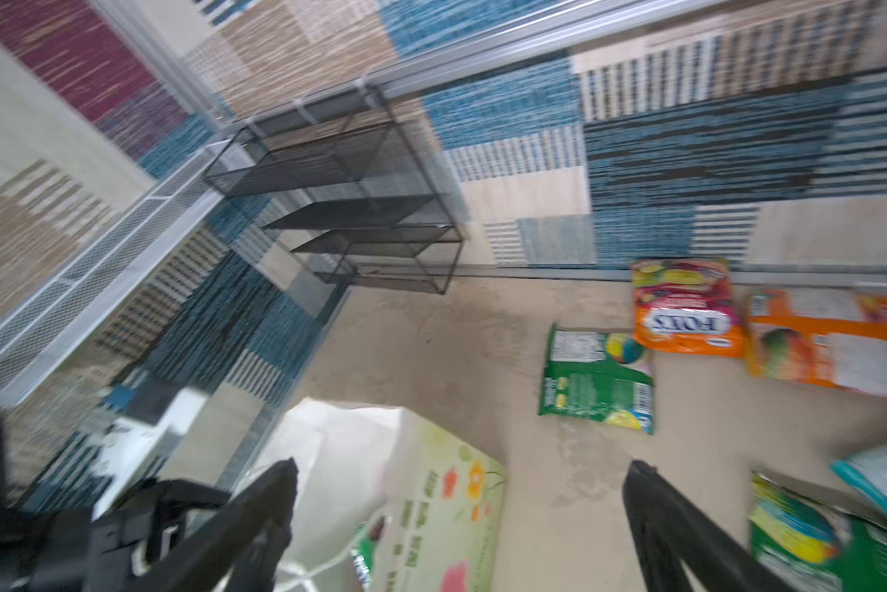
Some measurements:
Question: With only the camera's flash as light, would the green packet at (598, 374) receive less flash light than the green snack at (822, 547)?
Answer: yes

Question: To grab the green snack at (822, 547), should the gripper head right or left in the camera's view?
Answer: right

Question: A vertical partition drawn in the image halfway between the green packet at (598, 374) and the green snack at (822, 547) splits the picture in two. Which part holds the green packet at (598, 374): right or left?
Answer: left

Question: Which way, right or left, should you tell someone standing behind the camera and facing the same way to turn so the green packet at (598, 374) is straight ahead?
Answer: right

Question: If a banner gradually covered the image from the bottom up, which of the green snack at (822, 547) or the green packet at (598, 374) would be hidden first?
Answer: the green snack

